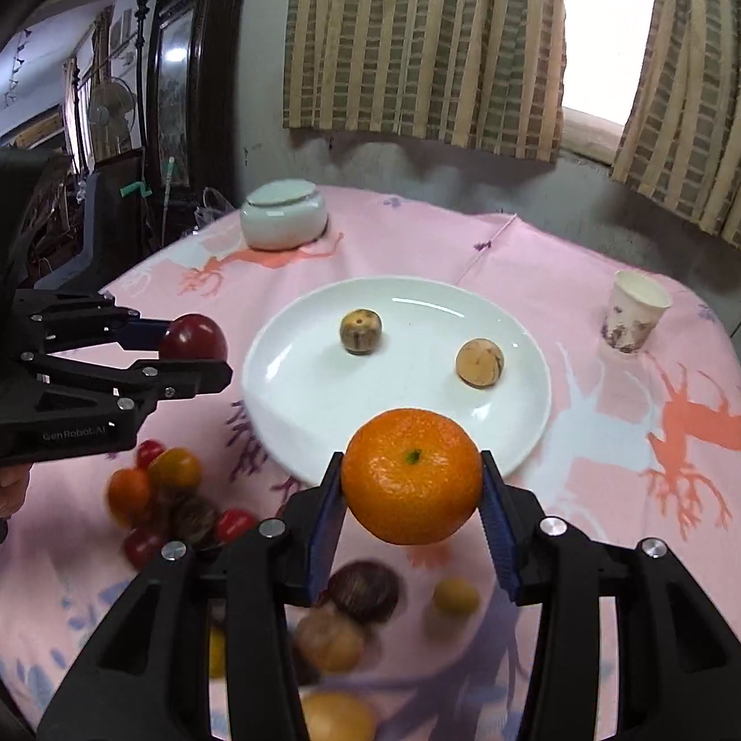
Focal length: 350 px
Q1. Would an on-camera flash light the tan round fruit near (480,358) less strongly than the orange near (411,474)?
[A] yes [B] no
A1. A

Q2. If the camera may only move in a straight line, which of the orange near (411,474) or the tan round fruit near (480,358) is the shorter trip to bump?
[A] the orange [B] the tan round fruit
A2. A

